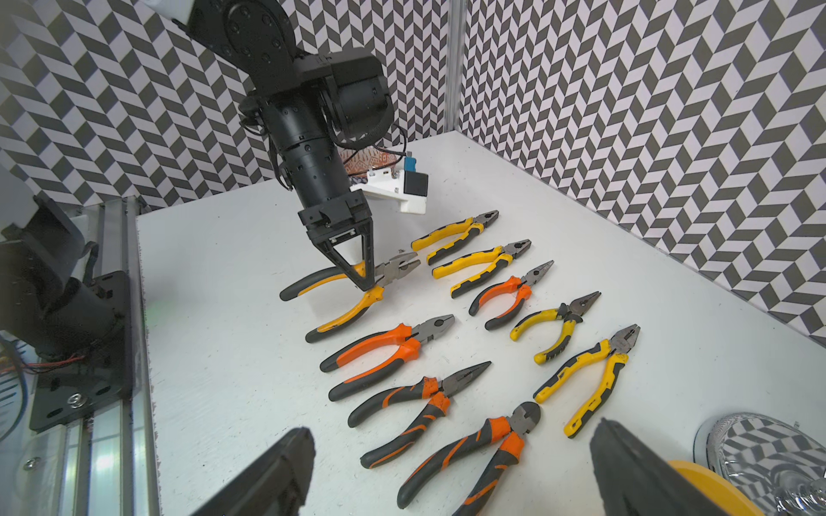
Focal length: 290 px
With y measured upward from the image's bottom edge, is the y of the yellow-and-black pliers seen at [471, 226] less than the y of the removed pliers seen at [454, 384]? no
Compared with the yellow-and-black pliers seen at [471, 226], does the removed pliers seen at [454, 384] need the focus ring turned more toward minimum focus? yes
